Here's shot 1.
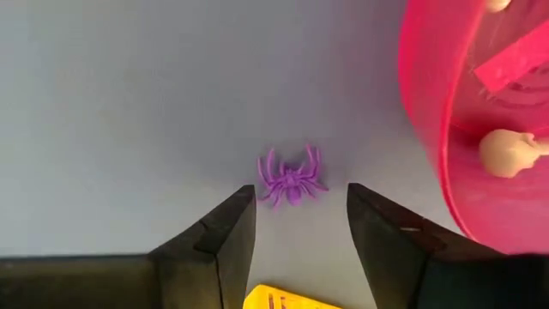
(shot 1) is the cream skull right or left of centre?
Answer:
Right
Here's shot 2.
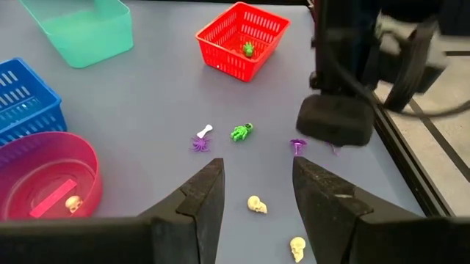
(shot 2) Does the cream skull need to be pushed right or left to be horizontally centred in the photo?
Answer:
Right
